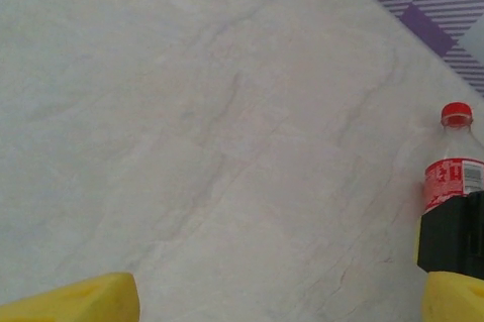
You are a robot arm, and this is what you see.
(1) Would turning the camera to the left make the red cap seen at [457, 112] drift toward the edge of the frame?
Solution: yes
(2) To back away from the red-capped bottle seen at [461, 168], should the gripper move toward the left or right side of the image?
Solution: left
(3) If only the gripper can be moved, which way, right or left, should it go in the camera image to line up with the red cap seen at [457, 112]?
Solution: right
